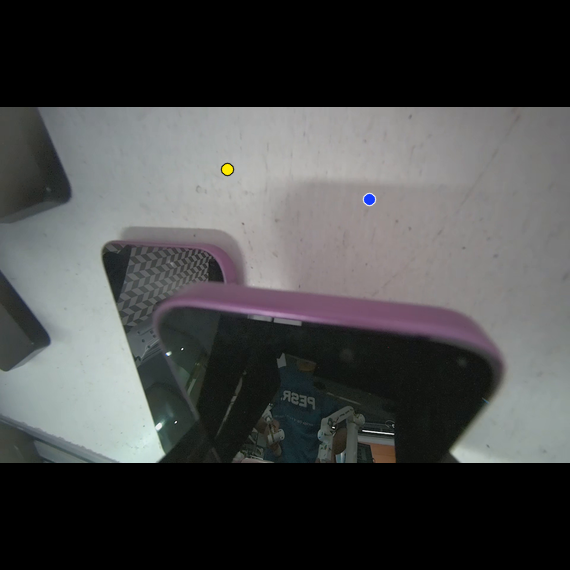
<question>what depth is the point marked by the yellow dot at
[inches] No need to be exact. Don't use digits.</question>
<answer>Three inches</answer>
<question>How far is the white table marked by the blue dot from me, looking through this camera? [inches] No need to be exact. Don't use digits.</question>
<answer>Three inches</answer>
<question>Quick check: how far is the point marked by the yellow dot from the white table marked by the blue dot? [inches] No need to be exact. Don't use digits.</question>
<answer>Two inches</answer>
